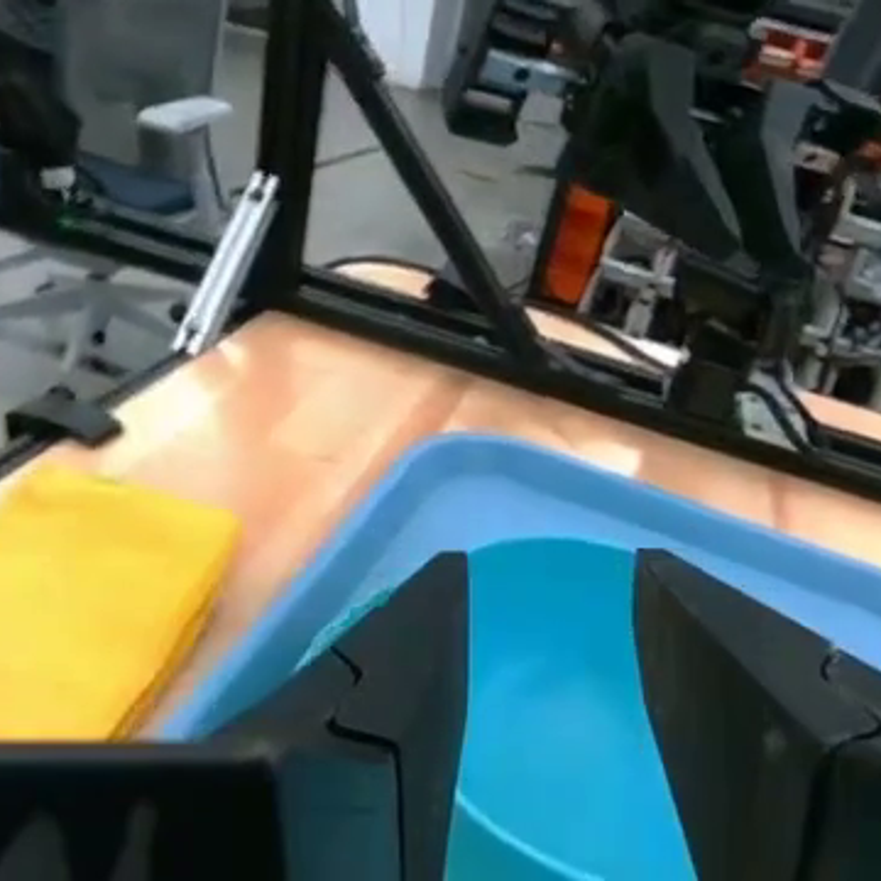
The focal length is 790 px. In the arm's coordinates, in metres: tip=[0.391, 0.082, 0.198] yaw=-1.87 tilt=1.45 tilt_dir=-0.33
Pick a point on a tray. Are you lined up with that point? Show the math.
Tray: pixel (480, 490)
Spot straight below the gripper: below the picture
Error right in the picture ≈ 0.033 m
Error up in the picture ≈ 0.334 m
Picture right, in the arm's axes = (cos(yaw), sin(yaw)) = (cos(-1.87), sin(-1.87)) = (-0.295, -0.956)
Picture up, in the arm's axes = (-sin(yaw), cos(yaw)) = (0.956, -0.295)
Move = error right × picture right + error up × picture up = 0.033 × (-0.295, -0.956) + 0.334 × (0.956, -0.295) = (0.310, -0.130) m
Target = tip + move = (0.391, 0.082) + (0.310, -0.130) = (0.701, -0.048) m
Length of the move = √(0.310² + (-0.130)²) = 0.336 m
Lined up (within 0.02 m)? 0.336 ≥ 0.02, so no
